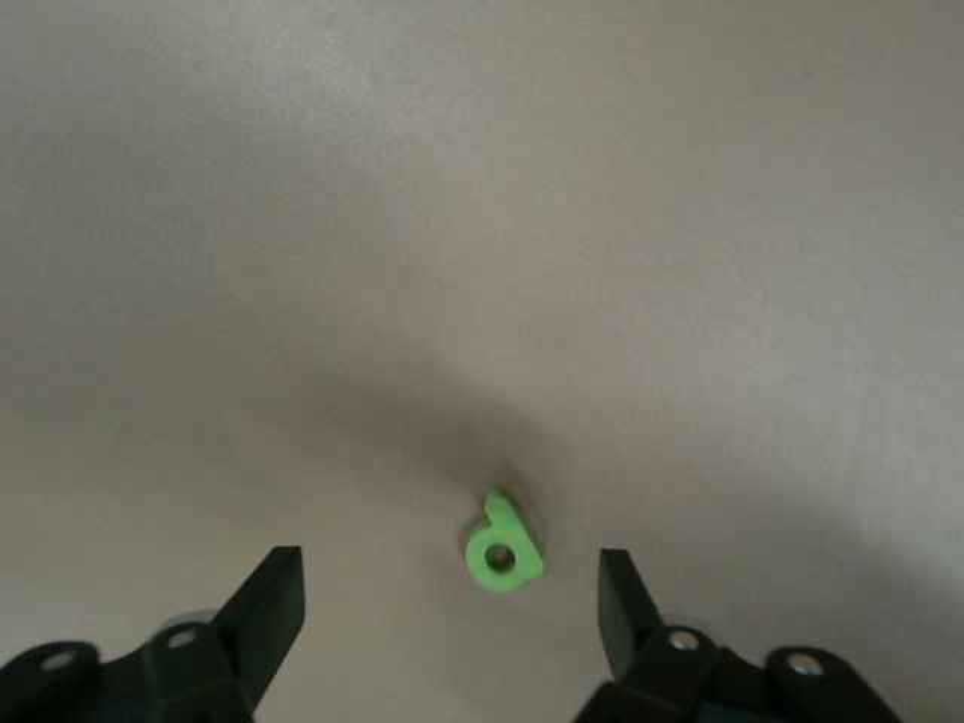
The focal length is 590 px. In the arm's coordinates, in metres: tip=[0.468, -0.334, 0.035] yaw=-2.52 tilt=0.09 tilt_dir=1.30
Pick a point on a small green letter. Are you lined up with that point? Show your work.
Small green letter: at (503, 556)
Where the gripper would land: (466, 527)
Error right in the picture ≈ 0.013 m
Error up in the picture ≈ -0.011 m
Picture right, in the arm's axes = (cos(yaw), sin(yaw)) = (cos(-2.52), sin(-2.52)) = (-0.813, -0.582)
Picture up, in the arm's axes = (-sin(yaw), cos(yaw)) = (0.582, -0.813)
Move = error right · picture right + error up · picture up = 0.013 · (-0.813, -0.582) + (-0.011) · (0.582, -0.813) = (-0.017, 0.001) m
Target = tip + move = (0.468, -0.334) + (-0.017, 0.001) = (0.451, -0.333) m
Distance to move = √((-0.017)² + 0.001²) = 0.017 m
Lined up (within 0.02 m)? 0.017 < 0.02, so yes
